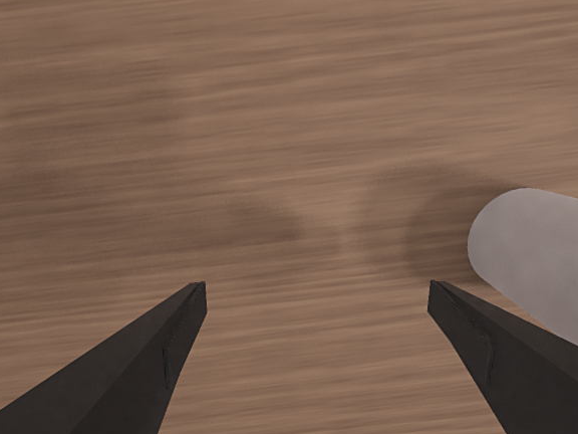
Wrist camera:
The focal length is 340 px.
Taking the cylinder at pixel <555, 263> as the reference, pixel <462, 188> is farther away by fifty millimetres.
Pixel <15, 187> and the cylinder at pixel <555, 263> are two hundred thirty-four millimetres apart.
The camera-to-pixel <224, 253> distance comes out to one hundred seventy-nine millimetres.
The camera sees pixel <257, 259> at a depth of one hundred eighty millimetres.
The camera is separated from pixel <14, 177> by one hundred sixty-eight millimetres.
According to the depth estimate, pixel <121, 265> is one hundred eighty millimetres from the camera.
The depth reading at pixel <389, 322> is one hundred ninety millimetres.
